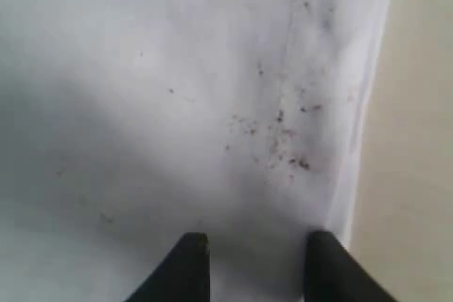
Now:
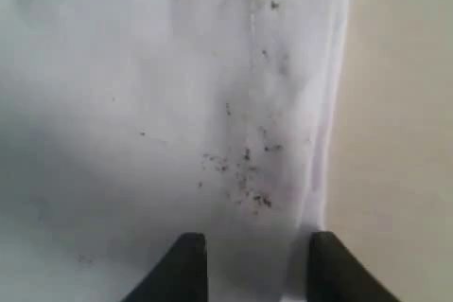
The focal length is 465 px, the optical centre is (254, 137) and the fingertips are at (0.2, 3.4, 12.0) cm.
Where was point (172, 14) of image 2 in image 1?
out of view
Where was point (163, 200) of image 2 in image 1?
[187, 163]
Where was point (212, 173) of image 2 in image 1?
[240, 136]
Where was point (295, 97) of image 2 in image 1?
[340, 52]
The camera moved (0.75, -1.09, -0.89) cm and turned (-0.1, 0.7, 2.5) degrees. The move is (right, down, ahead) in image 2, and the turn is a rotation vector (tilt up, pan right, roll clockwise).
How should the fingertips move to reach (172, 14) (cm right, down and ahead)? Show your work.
Match in image 1: out of view, so can't triangulate
Depth ≈ 13.1 cm
Right of the camera = (x - centre x) · depth / focal length = (172 - 254) · 13.1 / 465 = -2.3 cm
Down from the camera = (y - centre y) · depth / focal length = (14 - 137) · 13.1 / 465 = -3.5 cm
Offset = (right, down, depth) - fingertips = (-2.3, -3.5, 13.1) - (0.2, 3.4, 12.0) = (-2.5, -6.9, 1.1) cm
Between the fingers? no
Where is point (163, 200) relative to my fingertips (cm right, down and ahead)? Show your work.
Match in image 1: (187, 163)
Lens distortion: small
Corrected for the turn = (187, 163) rotated by (0.1, -0.7, -2.5) degrees = (182, 165)
Shift in y = 165 - 200 = -35 px
Pixels from centre = 165 - 137 = 28 px
Depth = (focal length · move down - pixels from centre · move ahead) / shift = (465 · (-1.09) - 28 · (-0.89)) / (-35) = (-506.85 - (-24.92)) / (-35) = -481.93 / (-35) = 13.8 cm
Right of the camera = (x - centre x) · depth / focal length = (163 - 254) · 13.8 / 465 = -2.7 cm
Down from the camera = (y - centre y) · depth / focal length = (200 - 137) · 13.8 / 465 = 1.9 cm
Offset = (right, down, depth) - fingertips = (-2.7, 1.9, 13.8) - (0.2, 3.4, 12.0) = (-2.9, -1.5, 1.8) cm
Between the fingers? no
